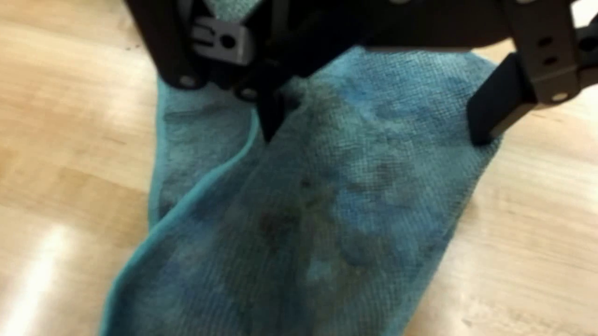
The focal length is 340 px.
Q: Depth to point column 585, row 273, please. Roughly is fine.
A: approximately 147mm
Q: Work out how far point column 484, row 192 is from the camera's viewpoint. Roughly is fine.
A: approximately 161mm
Q: Please give distance of point column 484, row 192 from point column 585, row 273. Roughly is fine.
A: approximately 51mm
